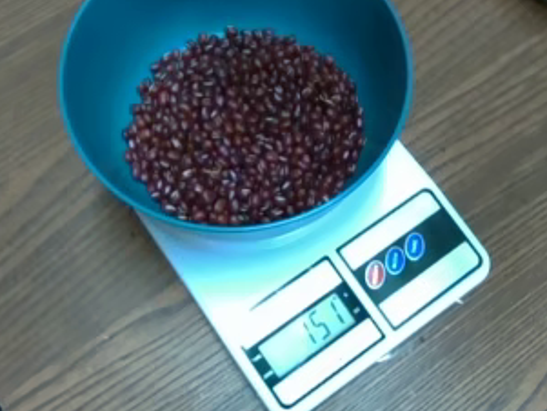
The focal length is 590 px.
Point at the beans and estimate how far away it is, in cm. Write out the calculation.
Position in the image: (244, 128)
Opposite edges: (133, 117), (364, 140)
Size in the image = √((364 - 133)² + (140 - 117)²) = 232 px
Actual size ≈ 12.8 cm
Distance = focal length × actual size / size in the image = 590 × 12.8 / 232 = 32.6 cm
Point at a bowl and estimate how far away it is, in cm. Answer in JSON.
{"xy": [88, 82], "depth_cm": 29.3}
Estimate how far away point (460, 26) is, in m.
0.414
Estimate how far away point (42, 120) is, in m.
0.382
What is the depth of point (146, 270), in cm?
34.9
